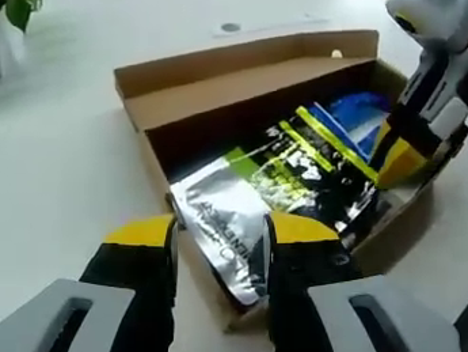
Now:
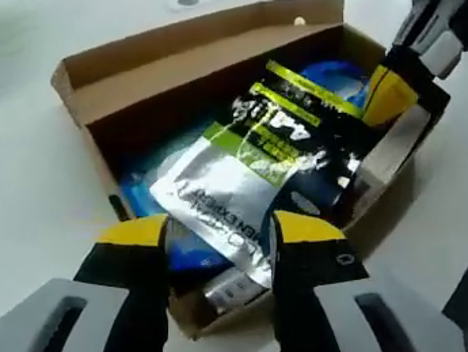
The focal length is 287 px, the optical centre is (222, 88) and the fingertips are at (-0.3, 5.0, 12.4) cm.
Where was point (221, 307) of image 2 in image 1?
[249, 300]
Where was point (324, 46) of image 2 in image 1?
[359, 79]
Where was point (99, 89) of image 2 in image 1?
[150, 100]
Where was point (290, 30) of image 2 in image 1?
[328, 62]
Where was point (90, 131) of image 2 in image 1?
[147, 136]
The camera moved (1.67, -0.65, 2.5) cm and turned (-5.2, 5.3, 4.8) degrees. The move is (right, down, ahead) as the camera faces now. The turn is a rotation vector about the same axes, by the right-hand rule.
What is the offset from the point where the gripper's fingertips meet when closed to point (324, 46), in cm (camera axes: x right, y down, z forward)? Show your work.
Same point in image 1: (359, 79)
Lens distortion: too large to triangulate
Depth by eye ~ 30.4 cm
Right of the camera ~ 11.5 cm
Down from the camera ~ -4.7 cm
Offset = (right, down, depth) - fingertips = (11.5, -4.7, 30.4) - (-0.3, 5.0, 12.4) = (11.8, -9.7, 18.0) cm
Would closing now pinch that exact spot? no
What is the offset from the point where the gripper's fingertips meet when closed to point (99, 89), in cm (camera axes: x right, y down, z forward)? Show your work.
Same point in image 1: (150, 100)
Lens distortion: too large to triangulate
Depth by eye ~ 27.6 cm
Right of the camera ~ -12.6 cm
Down from the camera ~ 0.0 cm
Offset = (right, down, depth) - fingertips = (-12.6, 0.0, 27.6) - (-0.3, 5.0, 12.4) = (-12.3, -5.0, 15.2) cm
Would closing now pinch that exact spot? no
